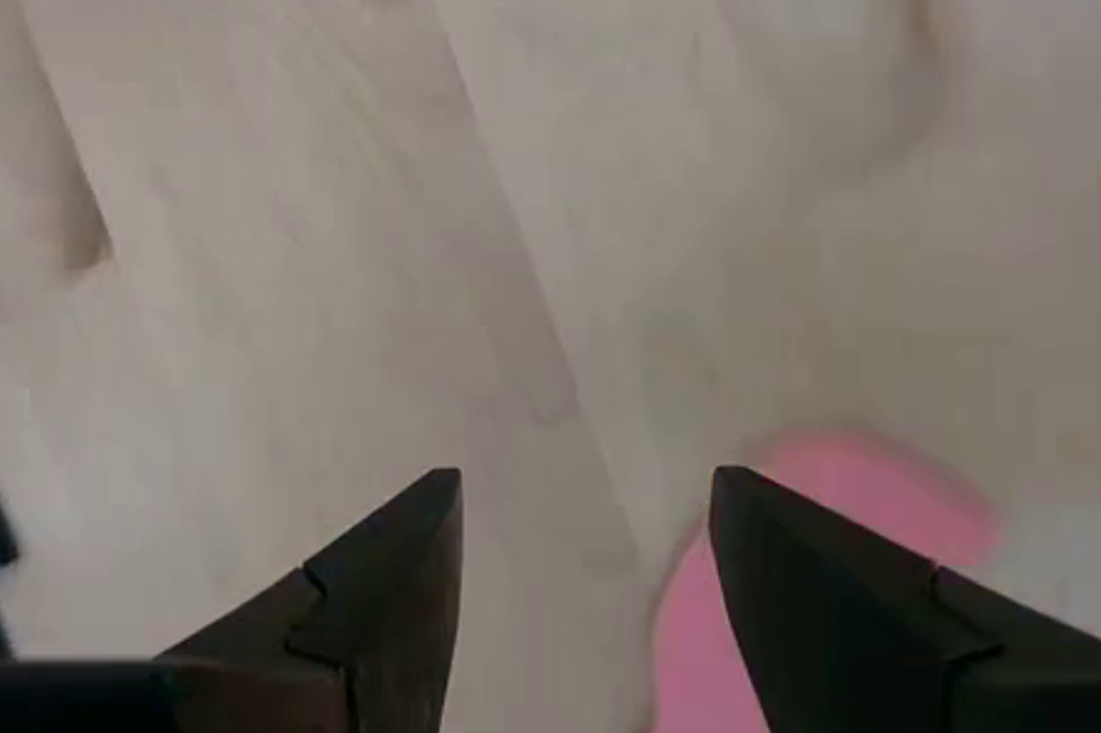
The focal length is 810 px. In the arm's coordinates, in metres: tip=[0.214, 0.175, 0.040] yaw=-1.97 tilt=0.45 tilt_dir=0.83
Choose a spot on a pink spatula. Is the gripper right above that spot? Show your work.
Pink spatula: pixel (697, 660)
Spot straight below the gripper: (661, 419)
Gap right in the picture: about 0.009 m
Gap up in the picture: about -0.045 m
Picture right, in the arm's axes = (cos(yaw), sin(yaw)) = (cos(-1.97), sin(-1.97)) = (-0.389, -0.921)
Picture up, in the arm's axes = (-sin(yaw), cos(yaw)) = (0.921, -0.389)
Move = gap right * picture right + gap up * picture up = 0.009 * (-0.389, -0.921) + (-0.045) * (0.921, -0.389) = (-0.045, 0.009) m
Goal = tip + move = (0.214, 0.175) + (-0.045, 0.009) = (0.169, 0.184) m
Length of the move = sqrt((-0.045)^2 + 0.009^2) = 0.046 m
Lined up (within 0.02 m)? 0.046 >= 0.02, so no
